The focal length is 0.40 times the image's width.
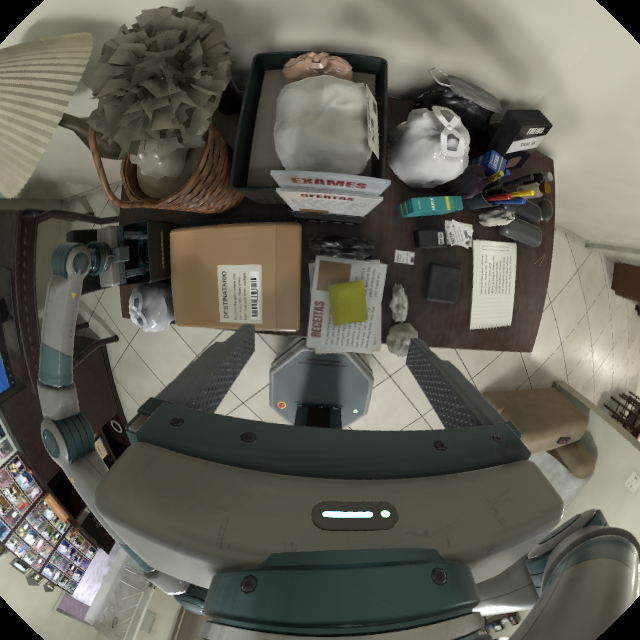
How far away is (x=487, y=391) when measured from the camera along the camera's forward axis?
5.154 feet

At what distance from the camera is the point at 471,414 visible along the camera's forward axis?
0.332ft

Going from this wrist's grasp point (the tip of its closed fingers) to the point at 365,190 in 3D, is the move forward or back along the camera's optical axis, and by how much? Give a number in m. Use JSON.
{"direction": "forward", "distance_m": 0.077}

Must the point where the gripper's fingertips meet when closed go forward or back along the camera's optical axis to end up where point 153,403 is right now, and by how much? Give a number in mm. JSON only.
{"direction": "back", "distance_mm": 122}

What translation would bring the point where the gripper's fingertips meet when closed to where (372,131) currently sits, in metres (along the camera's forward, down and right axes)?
(0.115, -0.320, 0.073)

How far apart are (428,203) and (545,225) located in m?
0.496

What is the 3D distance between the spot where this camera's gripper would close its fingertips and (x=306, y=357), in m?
1.044

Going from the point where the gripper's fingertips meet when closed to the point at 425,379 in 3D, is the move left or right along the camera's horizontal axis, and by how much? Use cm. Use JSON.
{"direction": "right", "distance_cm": 6.3}

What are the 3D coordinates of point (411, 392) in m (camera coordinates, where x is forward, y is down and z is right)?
(1.573, 0.482, 0.609)

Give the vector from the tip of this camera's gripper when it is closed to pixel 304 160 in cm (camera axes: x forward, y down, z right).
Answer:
(13.4, -26.8, -3.4)

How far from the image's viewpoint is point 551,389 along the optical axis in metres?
1.468

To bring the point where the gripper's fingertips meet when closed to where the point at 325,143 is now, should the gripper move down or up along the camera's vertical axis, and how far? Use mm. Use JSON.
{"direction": "up", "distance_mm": 280}

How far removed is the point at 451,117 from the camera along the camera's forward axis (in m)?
0.336

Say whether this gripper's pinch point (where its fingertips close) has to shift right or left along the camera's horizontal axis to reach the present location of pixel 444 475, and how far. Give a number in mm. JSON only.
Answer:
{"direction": "right", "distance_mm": 24}

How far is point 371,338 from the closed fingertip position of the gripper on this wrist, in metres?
0.443

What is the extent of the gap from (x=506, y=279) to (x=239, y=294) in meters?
0.717

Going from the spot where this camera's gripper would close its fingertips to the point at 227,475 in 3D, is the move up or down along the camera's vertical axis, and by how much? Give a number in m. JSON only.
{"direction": "down", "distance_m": 0.017}

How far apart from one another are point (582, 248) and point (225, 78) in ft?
8.233

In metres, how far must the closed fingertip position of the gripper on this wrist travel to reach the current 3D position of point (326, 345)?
0.436

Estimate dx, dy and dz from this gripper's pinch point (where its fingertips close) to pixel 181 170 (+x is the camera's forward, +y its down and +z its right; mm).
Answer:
(103, -255, -227)
